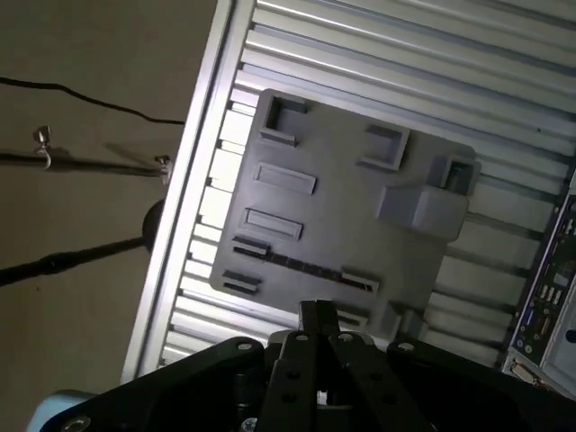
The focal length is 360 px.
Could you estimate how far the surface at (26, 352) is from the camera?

Close to 121.9cm.

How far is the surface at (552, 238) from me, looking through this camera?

It's roughly 33.7cm from the lens.

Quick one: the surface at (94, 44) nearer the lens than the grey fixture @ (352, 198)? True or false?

false

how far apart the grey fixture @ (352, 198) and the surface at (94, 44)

Just about 116.4cm.

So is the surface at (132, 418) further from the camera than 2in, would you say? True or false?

true

